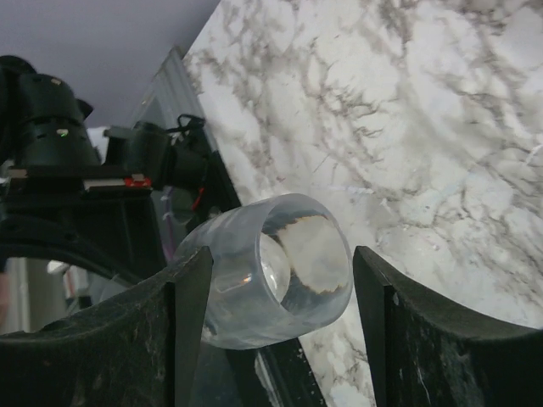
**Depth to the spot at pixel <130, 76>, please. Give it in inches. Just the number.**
29.3

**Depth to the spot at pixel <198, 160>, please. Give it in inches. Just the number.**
22.5

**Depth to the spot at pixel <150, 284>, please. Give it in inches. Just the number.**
4.1

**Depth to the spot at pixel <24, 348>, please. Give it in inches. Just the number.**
1.9

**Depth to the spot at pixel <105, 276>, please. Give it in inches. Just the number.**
11.2

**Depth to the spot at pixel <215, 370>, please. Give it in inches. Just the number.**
20.5

